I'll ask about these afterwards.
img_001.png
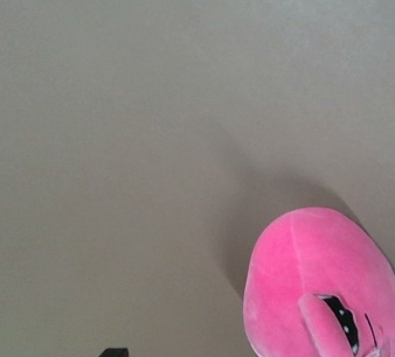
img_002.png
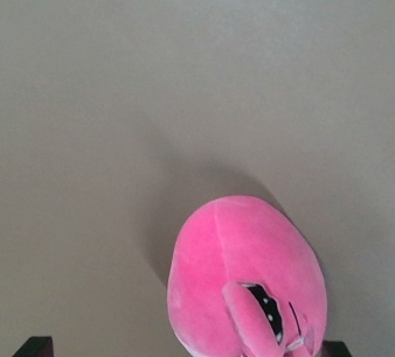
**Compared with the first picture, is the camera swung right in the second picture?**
yes

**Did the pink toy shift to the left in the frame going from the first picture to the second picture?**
yes

